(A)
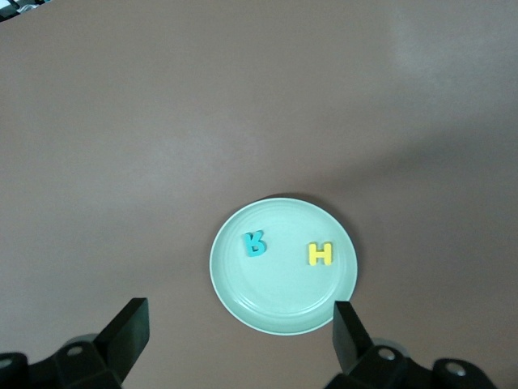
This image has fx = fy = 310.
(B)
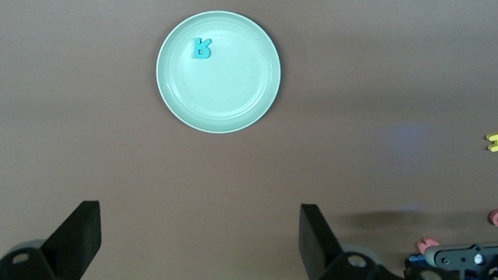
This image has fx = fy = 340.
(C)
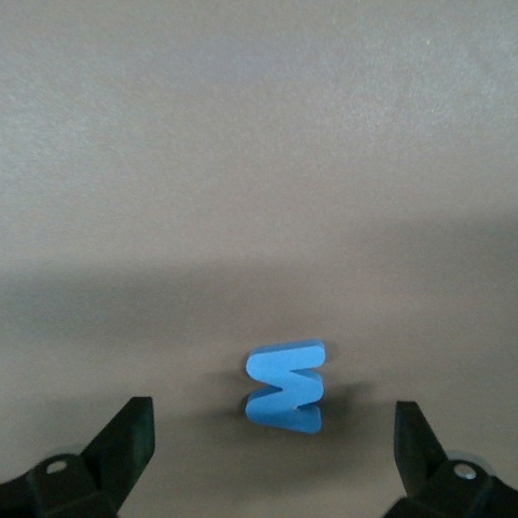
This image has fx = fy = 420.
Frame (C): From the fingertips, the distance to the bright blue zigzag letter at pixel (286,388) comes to 0.5 in.
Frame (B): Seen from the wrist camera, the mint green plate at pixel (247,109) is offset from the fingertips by 2.1 in to the right.
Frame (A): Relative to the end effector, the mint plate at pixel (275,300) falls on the right.
